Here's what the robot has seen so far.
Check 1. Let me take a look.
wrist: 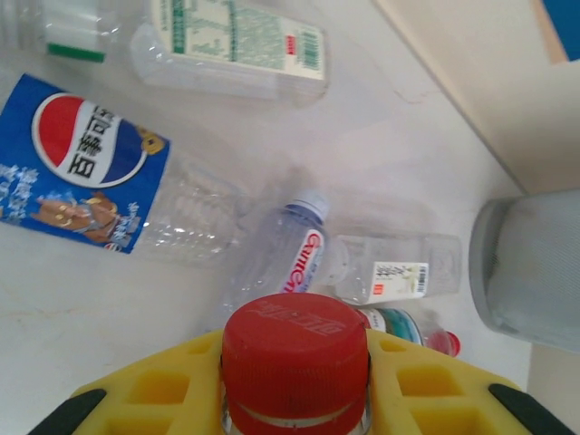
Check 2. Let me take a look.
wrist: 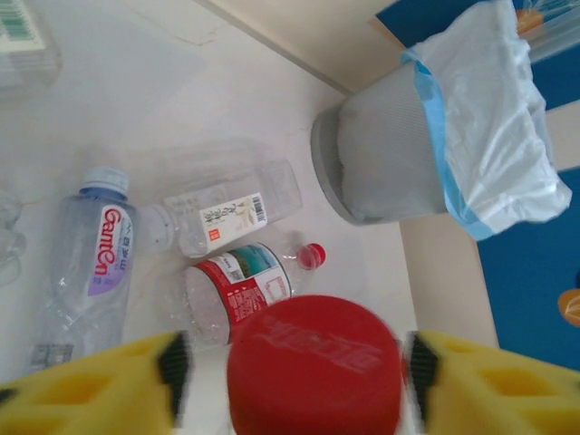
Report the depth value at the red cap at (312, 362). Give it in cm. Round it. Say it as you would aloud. Nine centimetres.
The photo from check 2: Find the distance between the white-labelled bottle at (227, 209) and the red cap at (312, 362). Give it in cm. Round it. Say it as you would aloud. Twenty-six centimetres.
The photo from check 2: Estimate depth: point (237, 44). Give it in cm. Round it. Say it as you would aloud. Forty-eight centimetres.
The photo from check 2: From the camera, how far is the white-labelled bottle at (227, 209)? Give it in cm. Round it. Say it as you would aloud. Thirty-four centimetres.
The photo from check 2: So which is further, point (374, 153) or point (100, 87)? Point (374, 153).
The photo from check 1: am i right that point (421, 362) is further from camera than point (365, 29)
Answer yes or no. No.
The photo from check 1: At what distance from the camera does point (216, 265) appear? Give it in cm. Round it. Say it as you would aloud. Twenty-seven centimetres.
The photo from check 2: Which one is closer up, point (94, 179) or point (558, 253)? Point (94, 179).
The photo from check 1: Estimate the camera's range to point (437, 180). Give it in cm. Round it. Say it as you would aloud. Forty-seven centimetres.
